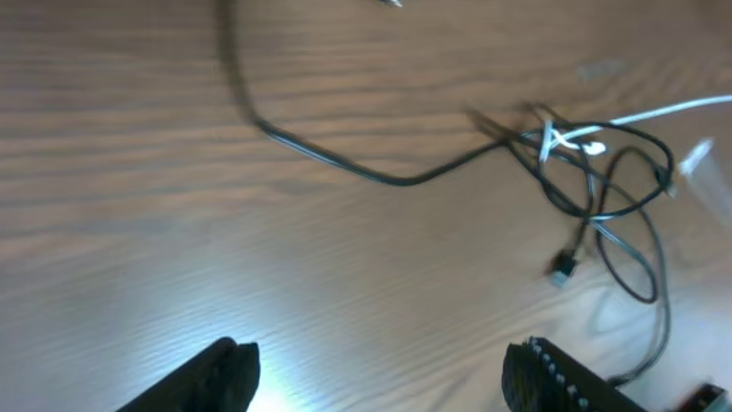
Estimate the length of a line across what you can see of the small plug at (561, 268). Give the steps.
Physical span ≈ 3.6 cm
Opposite edges: (554, 284), (570, 250)
Apparent span = √((570 - 554)² + (284 - 250)²) = 38 px
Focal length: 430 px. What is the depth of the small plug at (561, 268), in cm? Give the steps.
Distance from the camera = focal length × physical span / apparent span = 430 × 3.6 / 38 = 40.7 cm
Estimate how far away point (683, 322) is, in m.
0.53
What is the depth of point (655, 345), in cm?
50.2
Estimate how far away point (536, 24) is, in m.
0.38
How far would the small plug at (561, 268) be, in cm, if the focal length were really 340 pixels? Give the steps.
Distance from the camera = focal length × physical span / apparent span = 340 × 3.6 / 38 = 32.2 cm
